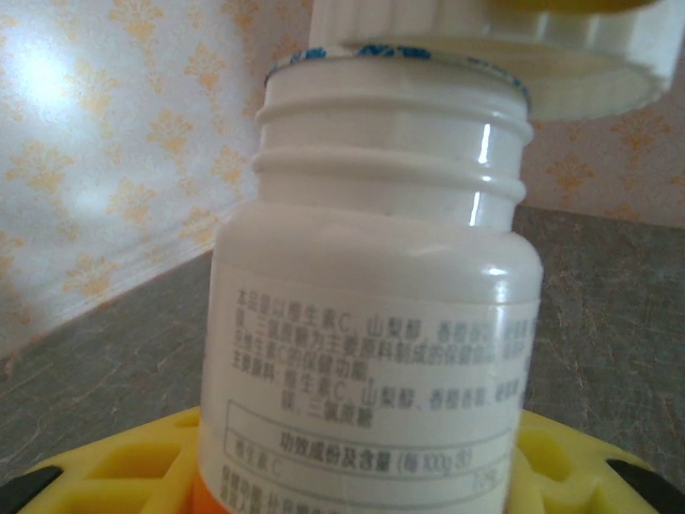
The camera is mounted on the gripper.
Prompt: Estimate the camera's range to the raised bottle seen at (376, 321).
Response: Close to 4.8 cm.

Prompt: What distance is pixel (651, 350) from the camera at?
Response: 31.7 cm.

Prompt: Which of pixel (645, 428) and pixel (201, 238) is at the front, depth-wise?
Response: Pixel (645, 428) is nearer.

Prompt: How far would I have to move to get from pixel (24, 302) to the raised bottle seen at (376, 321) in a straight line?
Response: ~49.4 cm

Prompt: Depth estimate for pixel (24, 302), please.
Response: Looks like 42.1 cm.

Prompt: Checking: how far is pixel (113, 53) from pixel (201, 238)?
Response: 23.4 cm

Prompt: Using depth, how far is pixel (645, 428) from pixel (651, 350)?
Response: It's about 8.2 cm.

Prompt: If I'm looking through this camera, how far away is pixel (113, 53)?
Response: The depth is 43.7 cm.

